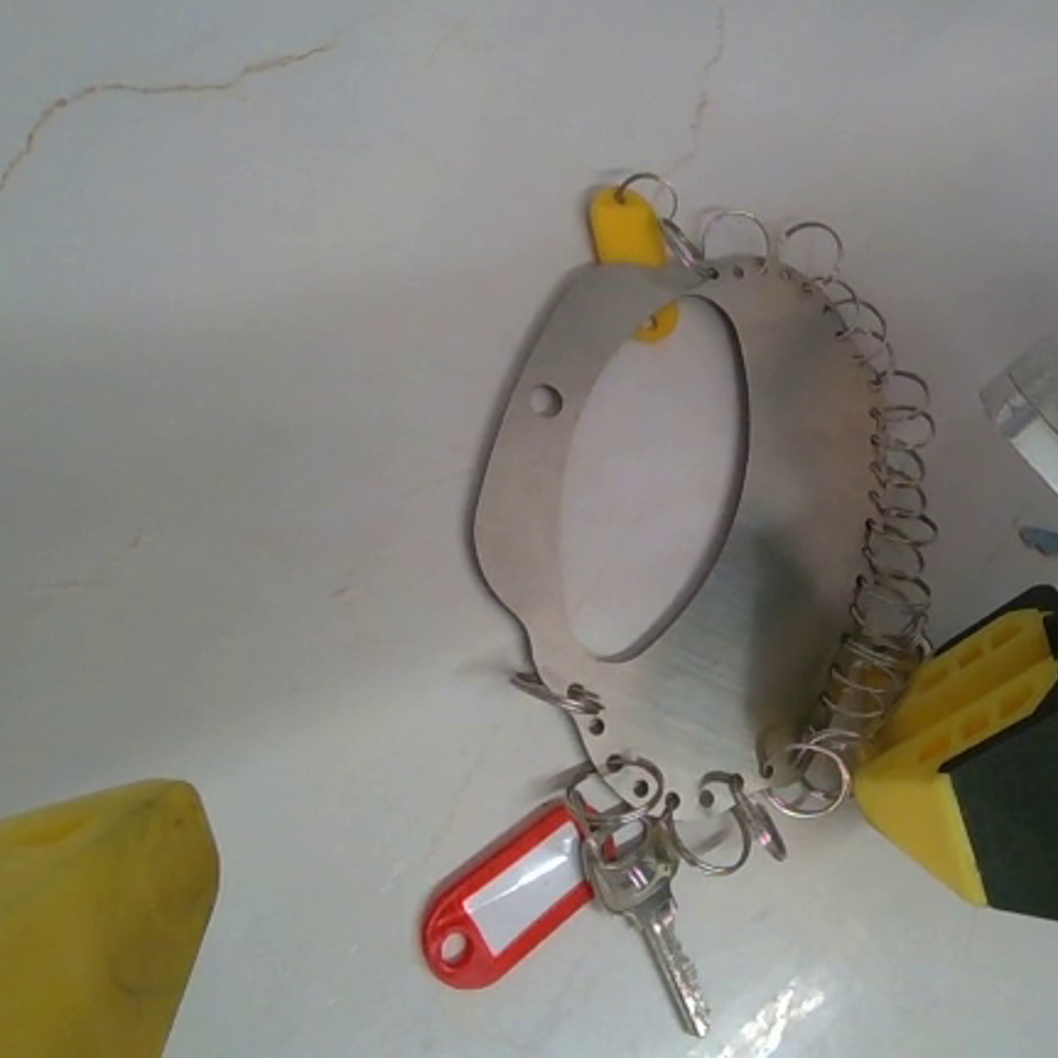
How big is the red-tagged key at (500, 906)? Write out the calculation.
True size ≈ 4.0 cm
Edge pixels: (428, 963), (577, 847)
Size in the image = √((577 − 428)² + (963 − 847)²) = 189 px
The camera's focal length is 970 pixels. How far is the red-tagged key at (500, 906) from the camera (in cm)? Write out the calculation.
Distance = focal length × true size ÷ size in the image = 970 × 4.0 ÷ 189 = 20.5 cm
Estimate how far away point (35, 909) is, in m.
0.07
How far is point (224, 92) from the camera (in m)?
0.24
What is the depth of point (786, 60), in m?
0.35
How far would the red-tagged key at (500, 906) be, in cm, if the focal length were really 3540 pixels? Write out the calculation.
Distance = focal length × true size ÷ size in the image = 3540 × 4.0 ÷ 189 = 74.9 cm
